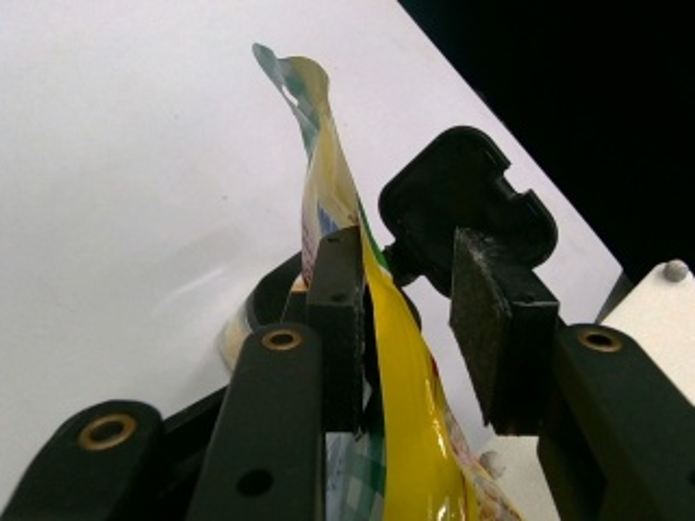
Answer this for the image: the point at (29,218) closer to the camera than the bag at pixel (402,357)? Reply YES or NO. Answer: NO
Estimate the camera's range to the point at (465,27). Report lengths in cm. Answer: 64.3
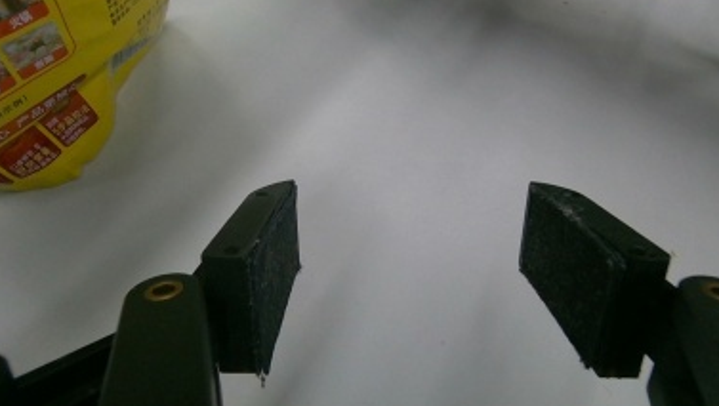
Answer this for the image: the pouch at pixel (41,71) closer to the camera than the point at (716,48)? Reply YES or NO. Answer: YES
Estimate the camera's range to the point at (151,254). Report lengths in cm. Answer: 15.9
